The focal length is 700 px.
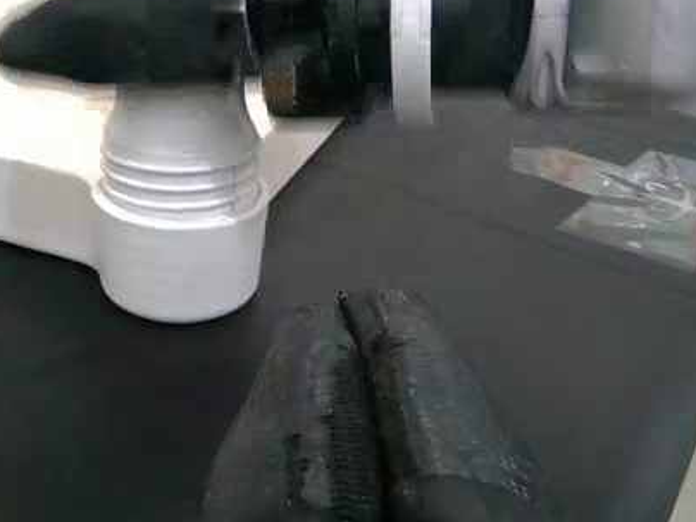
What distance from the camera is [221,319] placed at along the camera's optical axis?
0.847ft

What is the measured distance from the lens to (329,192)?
374 mm

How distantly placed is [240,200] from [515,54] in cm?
10.1

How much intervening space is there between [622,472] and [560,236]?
0.160 m

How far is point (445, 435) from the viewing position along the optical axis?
0.212ft

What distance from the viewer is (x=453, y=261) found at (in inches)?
12.95

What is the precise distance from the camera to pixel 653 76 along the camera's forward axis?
187 millimetres

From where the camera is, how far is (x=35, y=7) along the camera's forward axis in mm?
186

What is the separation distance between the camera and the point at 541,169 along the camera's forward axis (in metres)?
0.441

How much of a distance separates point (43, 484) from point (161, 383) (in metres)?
0.049

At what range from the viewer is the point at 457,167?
0.428 metres

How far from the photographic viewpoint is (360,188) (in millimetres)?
384

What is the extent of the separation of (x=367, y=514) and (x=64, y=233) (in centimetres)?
23.5

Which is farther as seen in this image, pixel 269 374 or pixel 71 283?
pixel 71 283

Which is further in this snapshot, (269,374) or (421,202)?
(421,202)

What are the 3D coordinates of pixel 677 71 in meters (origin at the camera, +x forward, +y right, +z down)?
(0.185, 0.085, -0.049)

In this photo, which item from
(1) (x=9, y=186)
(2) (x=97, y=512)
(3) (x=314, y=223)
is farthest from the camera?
(3) (x=314, y=223)

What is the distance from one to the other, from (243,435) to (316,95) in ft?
0.463

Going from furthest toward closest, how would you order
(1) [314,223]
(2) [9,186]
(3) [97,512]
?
(1) [314,223] > (2) [9,186] > (3) [97,512]

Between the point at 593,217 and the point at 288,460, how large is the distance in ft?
1.163

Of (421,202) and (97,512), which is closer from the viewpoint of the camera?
(97,512)

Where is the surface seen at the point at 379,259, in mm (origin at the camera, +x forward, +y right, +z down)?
(320, 14, -1)

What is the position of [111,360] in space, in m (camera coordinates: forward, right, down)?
(0.232, -0.080, 0.034)
